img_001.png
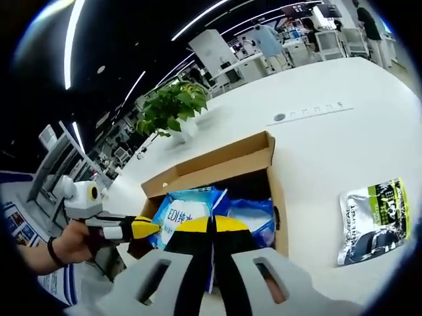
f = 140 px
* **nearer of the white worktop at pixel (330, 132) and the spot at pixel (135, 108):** The white worktop at pixel (330, 132)
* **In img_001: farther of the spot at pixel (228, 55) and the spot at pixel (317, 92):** The spot at pixel (228, 55)
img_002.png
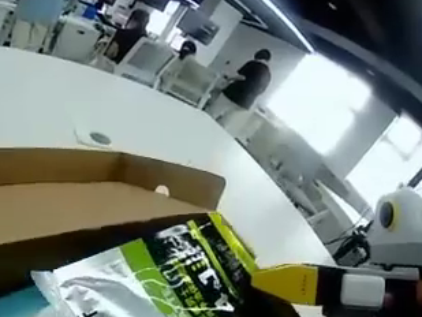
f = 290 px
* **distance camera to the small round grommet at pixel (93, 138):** 1.5 feet
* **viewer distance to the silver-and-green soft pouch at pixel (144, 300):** 0.4 feet
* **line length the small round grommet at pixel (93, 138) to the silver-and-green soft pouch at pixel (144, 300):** 1.3 feet
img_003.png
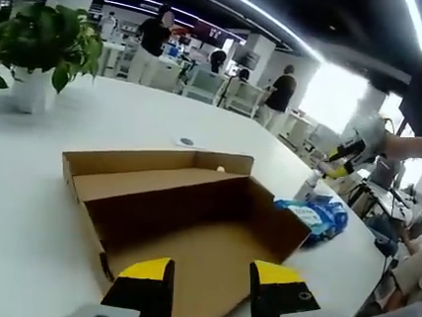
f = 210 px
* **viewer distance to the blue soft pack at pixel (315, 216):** 1.5 feet
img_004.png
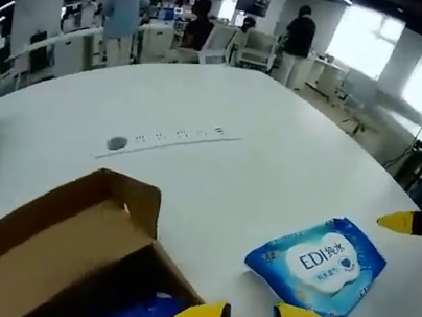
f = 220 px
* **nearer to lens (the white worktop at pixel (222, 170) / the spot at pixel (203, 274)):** The spot at pixel (203, 274)
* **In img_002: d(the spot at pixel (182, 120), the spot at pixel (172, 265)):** 2.6 feet
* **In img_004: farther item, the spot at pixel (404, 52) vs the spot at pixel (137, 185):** The spot at pixel (404, 52)
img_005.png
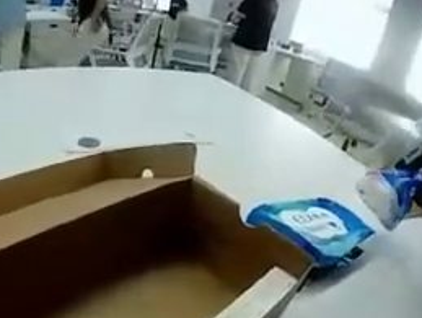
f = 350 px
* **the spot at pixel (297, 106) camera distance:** 14.3 feet
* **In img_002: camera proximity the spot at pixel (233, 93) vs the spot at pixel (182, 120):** The spot at pixel (182, 120)
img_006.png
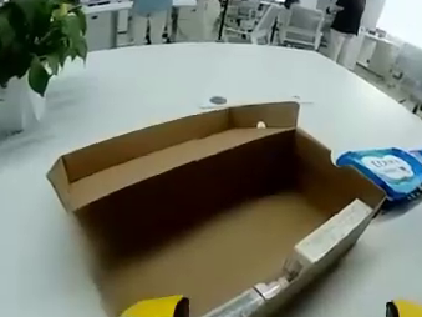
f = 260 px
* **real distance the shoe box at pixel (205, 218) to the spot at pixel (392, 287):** 0.8 feet
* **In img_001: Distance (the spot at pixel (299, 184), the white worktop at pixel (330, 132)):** 0.5 feet
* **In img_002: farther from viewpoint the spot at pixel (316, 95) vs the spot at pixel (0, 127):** The spot at pixel (316, 95)
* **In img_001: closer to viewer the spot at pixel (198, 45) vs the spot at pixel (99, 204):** The spot at pixel (99, 204)
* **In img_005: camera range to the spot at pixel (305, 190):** 2.0 feet
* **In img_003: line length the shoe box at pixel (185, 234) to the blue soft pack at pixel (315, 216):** 1.1 feet
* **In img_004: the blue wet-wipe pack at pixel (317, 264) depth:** 0.7 feet
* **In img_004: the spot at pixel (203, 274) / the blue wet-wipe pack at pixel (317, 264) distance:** 0.4 feet
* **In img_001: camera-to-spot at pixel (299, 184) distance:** 0.7 feet
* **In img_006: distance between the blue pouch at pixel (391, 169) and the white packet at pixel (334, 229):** 0.7 feet
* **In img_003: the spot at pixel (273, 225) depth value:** 1.1 feet
